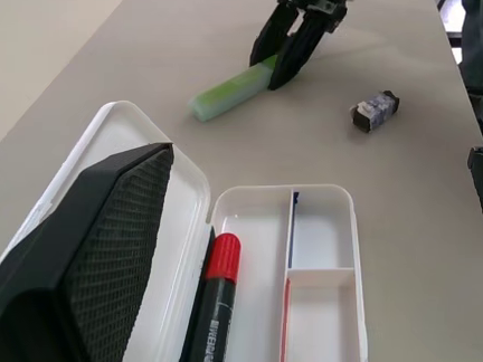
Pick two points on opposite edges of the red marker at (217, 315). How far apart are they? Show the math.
Actual size ≈ 1.6 cm
Opposite edges: (200, 312), (231, 318)
Size in the image = √((231 - 200)² + (318 - 312)²) = 32 px
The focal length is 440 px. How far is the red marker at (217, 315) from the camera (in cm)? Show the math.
Distance from the camera = focal length × actual size / size in the image = 440 × 1.6 / 32 = 22.0 cm
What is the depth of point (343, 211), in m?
0.272
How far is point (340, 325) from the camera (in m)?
0.218
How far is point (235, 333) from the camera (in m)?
0.223
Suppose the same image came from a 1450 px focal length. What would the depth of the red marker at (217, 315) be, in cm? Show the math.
Distance from the camera = focal length × actual size / size in the image = 1450 × 1.6 / 32 = 72.5 cm
